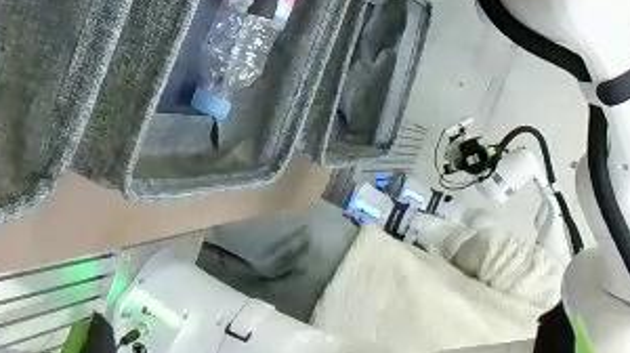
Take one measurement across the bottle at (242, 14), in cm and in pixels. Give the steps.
True size: about 5.0 cm
Endpoints: (221, 5), (279, 30)
Size in the image = sqrt((279 - 221)^2 + (30 - 5)^2) = 63 px
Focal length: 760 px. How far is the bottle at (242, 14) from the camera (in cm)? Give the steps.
Distance from the camera = focal length * true size / size in the image = 760 * 5.0 / 63 = 60.3 cm
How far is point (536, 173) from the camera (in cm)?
198.5
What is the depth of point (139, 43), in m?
0.421
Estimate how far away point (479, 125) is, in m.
3.653
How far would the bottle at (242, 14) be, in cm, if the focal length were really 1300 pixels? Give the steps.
Distance from the camera = focal length * true size / size in the image = 1300 * 5.0 / 63 = 103.2 cm
